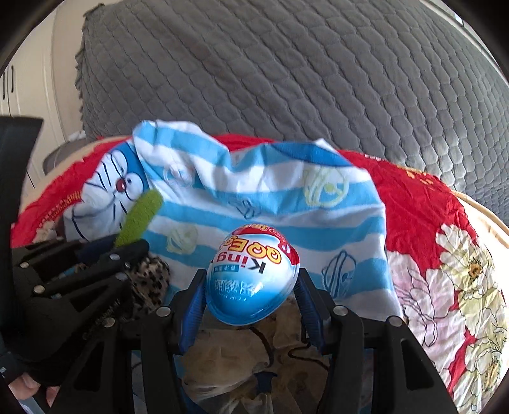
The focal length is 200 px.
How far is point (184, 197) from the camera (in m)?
0.209
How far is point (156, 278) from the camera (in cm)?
13.0
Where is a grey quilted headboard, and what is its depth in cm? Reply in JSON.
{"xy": [380, 78], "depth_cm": 25.6}
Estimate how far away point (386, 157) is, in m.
0.352
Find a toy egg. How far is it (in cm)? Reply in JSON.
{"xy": [253, 269], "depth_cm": 8.9}
